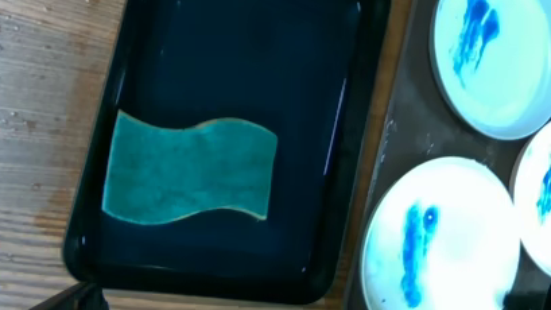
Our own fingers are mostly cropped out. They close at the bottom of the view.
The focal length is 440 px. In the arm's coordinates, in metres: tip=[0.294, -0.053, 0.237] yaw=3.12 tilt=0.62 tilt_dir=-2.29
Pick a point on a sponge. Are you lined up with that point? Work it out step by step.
Sponge: at (191, 169)
Spot straight below the gripper: (187, 199)
Error right in the picture ≈ 0.003 m
Error up in the picture ≈ 0.021 m
Picture right, in the arm's axes = (cos(yaw), sin(yaw)) = (cos(3.12), sin(3.12)) = (-1.000, 0.022)
Picture up, in the arm's axes = (-sin(yaw), cos(yaw)) = (-0.022, -1.000)
Move = error right × picture right + error up × picture up = 0.003 × (-1.000, 0.022) + 0.021 × (-0.022, -1.000) = (-0.003, -0.021) m
Target = tip + move = (0.294, -0.053) + (-0.003, -0.021) = (0.291, -0.074) m
Length of the move = √((-0.003)² + (-0.021)²) = 0.021 m
Lined up (within 0.02 m)? 0.021 ≥ 0.02, so no
